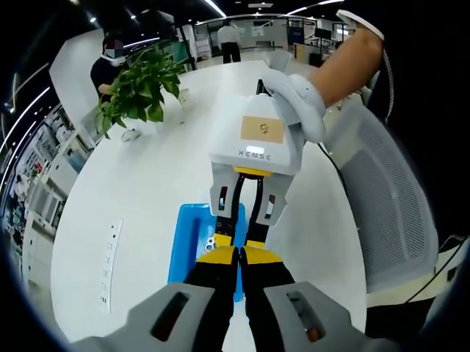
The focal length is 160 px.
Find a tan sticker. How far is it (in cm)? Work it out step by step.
Pixel: (257, 128)
Edges: (241, 127), (284, 132)
Size in the image = √((284 − 241)² + (132 − 127)²) = 43 px
True size ≈ 2.5 cm
Depth = focal length × true size ÷ size in the image = 160 × 2.5 ÷ 43 = 9.3 cm
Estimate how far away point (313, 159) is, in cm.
37.1
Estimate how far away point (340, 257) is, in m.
0.218
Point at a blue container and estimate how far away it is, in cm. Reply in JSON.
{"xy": [196, 221], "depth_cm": 30.6}
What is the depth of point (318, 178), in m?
0.334
